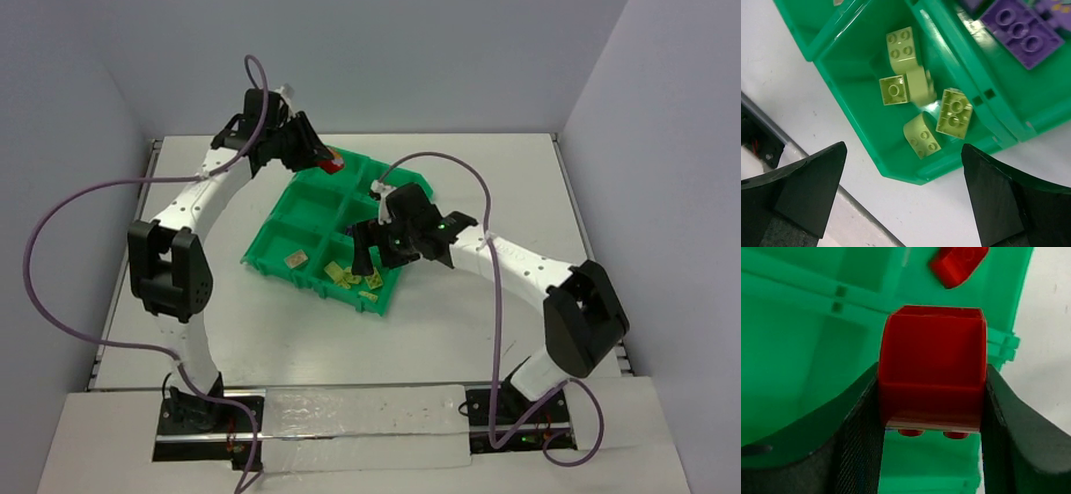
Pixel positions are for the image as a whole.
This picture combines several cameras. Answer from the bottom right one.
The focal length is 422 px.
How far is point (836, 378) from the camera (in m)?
0.28
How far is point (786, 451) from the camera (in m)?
0.07
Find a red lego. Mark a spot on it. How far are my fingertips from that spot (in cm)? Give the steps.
Where the fingertips would meet: at (933, 368), depth ≈ 14.9 cm
Red lego: at (932, 364), depth ≈ 12.4 cm
Ahead = object depth - fingertip depth = 12.4 - 14.9 = -2.5 cm
Right of the fingertips ≈ 0.0 cm
Down from the fingertips ≈ -0.4 cm
Straight-line distance = √(ahead² + right² + down²) = √((-2.5)² + 0.0² + (-0.4)²) = 2.5 cm
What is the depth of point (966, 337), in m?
0.13
